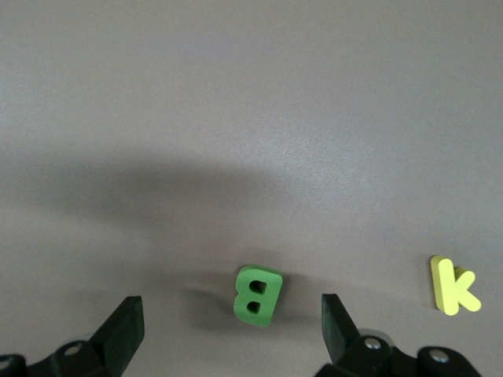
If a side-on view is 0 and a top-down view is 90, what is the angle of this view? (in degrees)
87
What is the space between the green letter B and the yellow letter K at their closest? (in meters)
0.087
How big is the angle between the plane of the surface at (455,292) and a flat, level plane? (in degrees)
1
